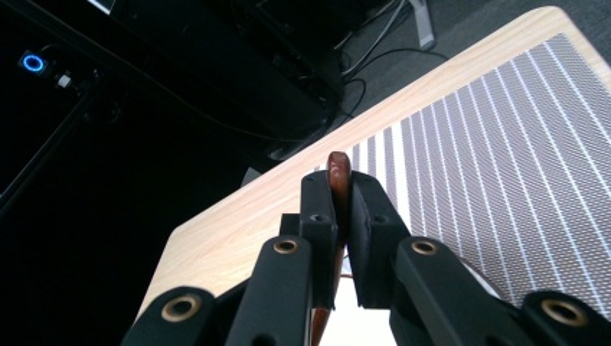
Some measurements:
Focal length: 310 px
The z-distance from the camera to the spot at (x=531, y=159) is 0.23 m.
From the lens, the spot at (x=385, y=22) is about 1.92 m away.
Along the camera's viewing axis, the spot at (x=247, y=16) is 1.48 m out.
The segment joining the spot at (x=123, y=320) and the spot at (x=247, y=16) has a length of 1.38 m.
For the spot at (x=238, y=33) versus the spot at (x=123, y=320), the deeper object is the spot at (x=238, y=33).
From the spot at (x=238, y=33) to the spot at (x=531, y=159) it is 1.39 m.
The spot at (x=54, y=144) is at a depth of 1.11 m.
